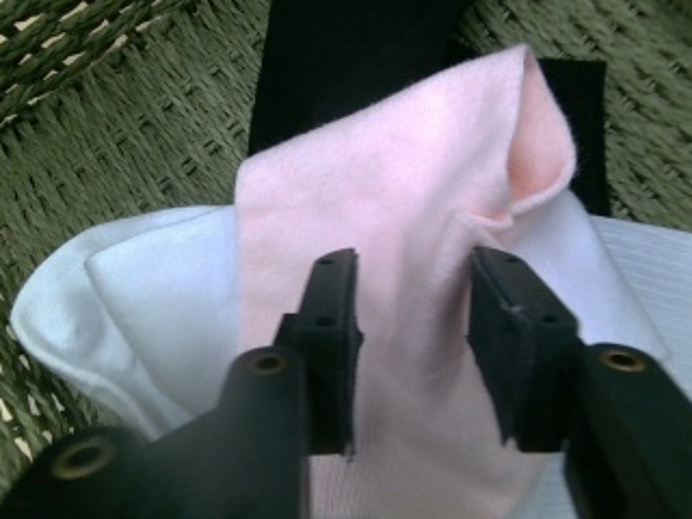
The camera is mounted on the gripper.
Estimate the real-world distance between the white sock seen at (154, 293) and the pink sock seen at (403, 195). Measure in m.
0.071 meters
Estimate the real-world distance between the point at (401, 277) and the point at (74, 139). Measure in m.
0.152 meters
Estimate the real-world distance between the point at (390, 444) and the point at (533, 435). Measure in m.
0.050 meters
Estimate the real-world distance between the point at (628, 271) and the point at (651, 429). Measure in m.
0.093 meters
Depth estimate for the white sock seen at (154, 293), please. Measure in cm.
12.7 centimeters
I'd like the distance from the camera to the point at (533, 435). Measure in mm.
73 millimeters
